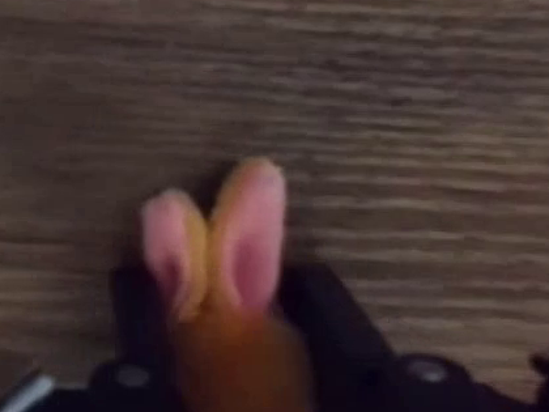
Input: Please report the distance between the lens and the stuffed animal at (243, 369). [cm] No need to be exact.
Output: 13 cm.
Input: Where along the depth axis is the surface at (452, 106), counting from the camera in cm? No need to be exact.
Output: 18 cm.
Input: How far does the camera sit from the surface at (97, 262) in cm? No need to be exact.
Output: 17 cm.
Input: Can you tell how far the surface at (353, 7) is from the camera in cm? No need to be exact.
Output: 17 cm.
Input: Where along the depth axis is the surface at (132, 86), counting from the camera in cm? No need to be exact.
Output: 16 cm.
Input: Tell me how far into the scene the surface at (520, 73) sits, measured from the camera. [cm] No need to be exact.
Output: 18 cm.
